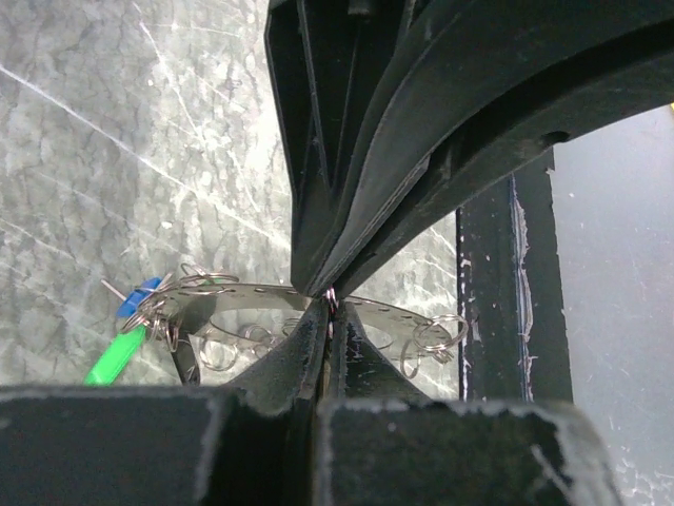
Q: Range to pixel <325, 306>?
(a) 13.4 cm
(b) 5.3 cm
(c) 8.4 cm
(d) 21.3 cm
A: (a)
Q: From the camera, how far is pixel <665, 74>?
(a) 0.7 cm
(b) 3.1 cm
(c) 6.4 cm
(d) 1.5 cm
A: (c)
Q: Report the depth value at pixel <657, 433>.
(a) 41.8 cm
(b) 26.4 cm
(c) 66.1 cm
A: (a)
